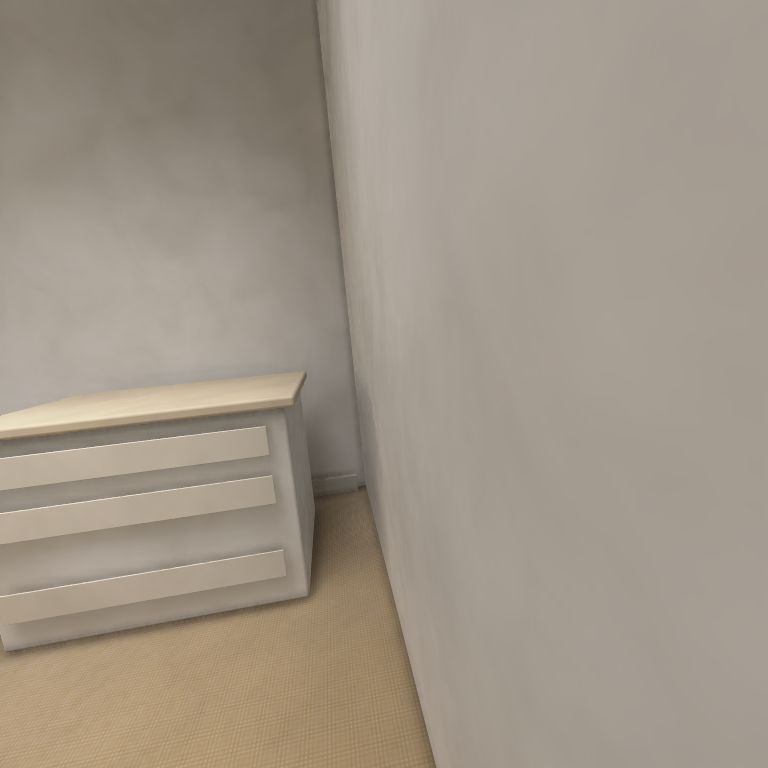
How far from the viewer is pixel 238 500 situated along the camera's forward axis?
4.048 feet

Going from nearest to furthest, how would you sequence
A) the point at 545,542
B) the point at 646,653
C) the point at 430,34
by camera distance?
the point at 646,653, the point at 545,542, the point at 430,34

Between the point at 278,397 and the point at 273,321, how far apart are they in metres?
0.981

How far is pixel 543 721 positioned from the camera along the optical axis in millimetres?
283

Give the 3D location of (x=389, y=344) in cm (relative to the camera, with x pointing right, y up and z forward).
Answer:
(1.2, 8.5, 80.4)

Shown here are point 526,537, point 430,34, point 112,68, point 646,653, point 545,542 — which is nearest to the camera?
point 646,653

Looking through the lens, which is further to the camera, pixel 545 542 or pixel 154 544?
pixel 154 544

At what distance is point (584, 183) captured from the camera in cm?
17.9

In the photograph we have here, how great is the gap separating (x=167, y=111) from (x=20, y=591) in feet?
7.004

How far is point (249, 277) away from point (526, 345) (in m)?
2.034

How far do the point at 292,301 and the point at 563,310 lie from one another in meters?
2.009

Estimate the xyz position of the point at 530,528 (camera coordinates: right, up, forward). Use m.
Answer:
(0.106, -0.104, 0.270)

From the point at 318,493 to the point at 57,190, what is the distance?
80.32 inches

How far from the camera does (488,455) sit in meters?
0.332

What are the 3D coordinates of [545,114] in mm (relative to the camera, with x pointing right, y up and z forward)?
(87, 146, 202)

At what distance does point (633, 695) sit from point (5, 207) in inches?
108.06

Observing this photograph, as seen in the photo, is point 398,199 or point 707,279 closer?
point 707,279

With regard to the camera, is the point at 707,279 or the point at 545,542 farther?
the point at 545,542

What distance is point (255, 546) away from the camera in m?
1.311

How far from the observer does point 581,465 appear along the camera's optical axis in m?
0.204

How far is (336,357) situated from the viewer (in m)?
2.154

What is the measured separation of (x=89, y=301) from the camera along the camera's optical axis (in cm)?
192.5

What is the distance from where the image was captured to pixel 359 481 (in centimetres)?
228.0
